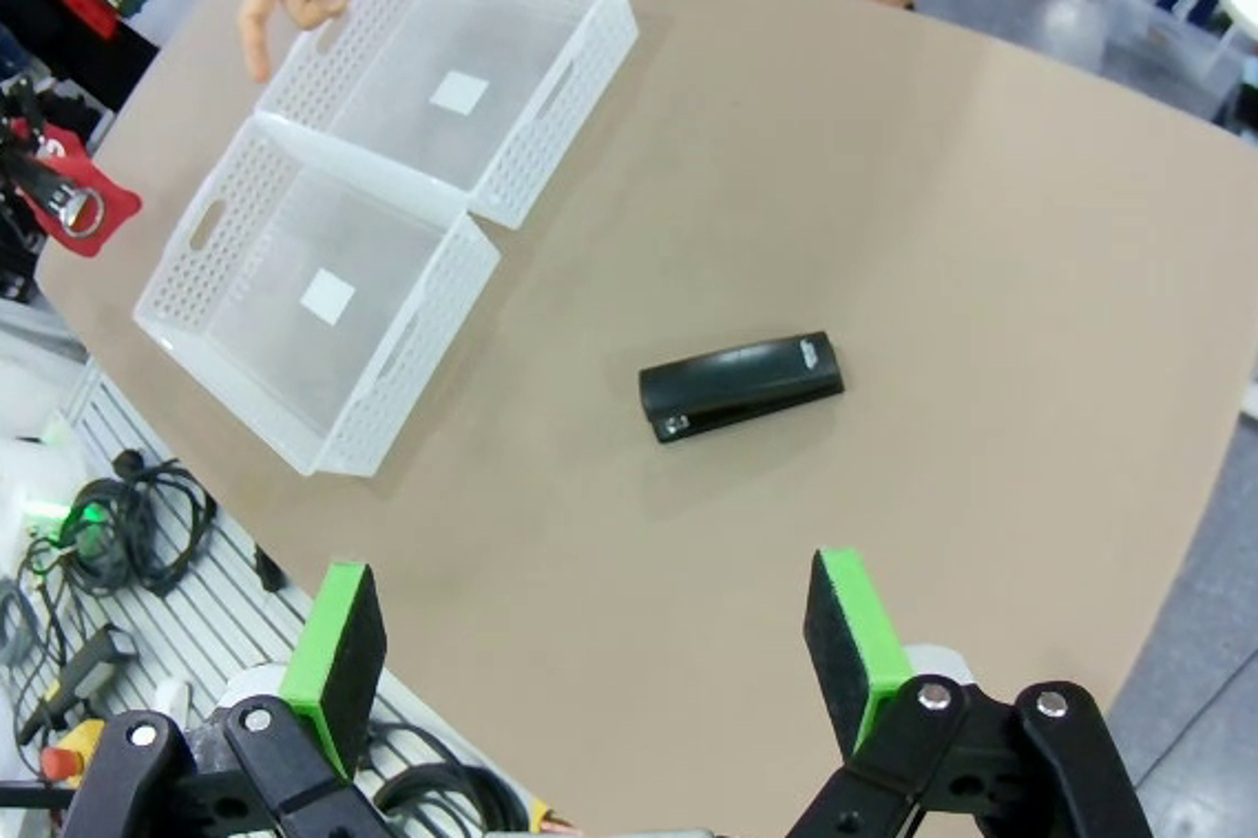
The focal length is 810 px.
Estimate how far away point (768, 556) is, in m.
0.450
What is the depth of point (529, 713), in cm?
47.3
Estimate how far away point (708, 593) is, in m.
0.457
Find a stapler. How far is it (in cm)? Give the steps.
Position in the image: (741, 385)
Opposite edges: (643, 410), (834, 355)
Span in pixels = √((834 − 643)² + (410 − 355)²) = 199 px
Physical span ≈ 11.4 cm
Distance = focal length × physical span ÷ span in pixels = 810 × 11.4 ÷ 199 = 46.4 cm
